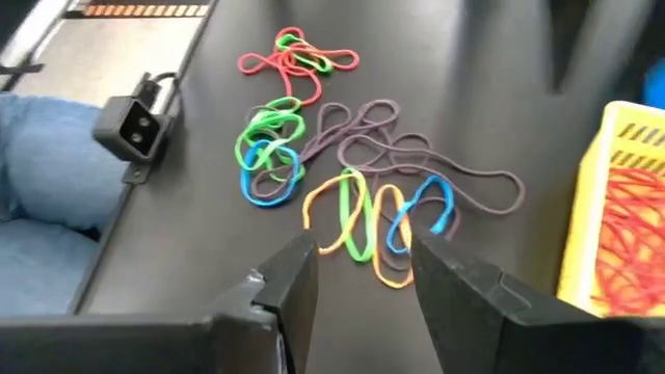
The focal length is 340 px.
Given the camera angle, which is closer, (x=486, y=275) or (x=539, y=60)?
(x=486, y=275)

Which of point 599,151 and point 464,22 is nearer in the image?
point 599,151

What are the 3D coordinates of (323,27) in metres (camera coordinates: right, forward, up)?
(-0.008, 0.386, 0.183)

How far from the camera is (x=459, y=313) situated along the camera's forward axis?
72mm

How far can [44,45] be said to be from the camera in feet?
6.32

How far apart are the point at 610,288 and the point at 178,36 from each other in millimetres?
2067

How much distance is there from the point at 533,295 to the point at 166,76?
1.315 feet

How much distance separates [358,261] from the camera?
0.26m

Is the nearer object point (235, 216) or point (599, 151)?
point (599, 151)

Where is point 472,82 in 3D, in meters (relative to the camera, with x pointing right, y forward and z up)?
(0.136, 0.324, 0.100)

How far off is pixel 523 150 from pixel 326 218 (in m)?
0.18

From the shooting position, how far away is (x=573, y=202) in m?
0.26

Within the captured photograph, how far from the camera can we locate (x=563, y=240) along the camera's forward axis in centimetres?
24.6

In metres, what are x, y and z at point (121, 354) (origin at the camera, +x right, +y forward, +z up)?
(-0.022, 0.035, -0.018)

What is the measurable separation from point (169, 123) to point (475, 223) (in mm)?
304

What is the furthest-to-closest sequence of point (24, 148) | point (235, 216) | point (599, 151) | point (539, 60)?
point (24, 148) → point (539, 60) → point (235, 216) → point (599, 151)

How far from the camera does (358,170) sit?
11.52 inches

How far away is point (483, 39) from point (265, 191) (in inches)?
10.64

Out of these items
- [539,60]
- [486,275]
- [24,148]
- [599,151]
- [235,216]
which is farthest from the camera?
[24,148]

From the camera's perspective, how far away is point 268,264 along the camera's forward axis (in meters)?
0.08

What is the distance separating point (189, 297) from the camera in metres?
0.26

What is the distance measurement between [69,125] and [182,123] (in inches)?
11.66

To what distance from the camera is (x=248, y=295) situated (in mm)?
64
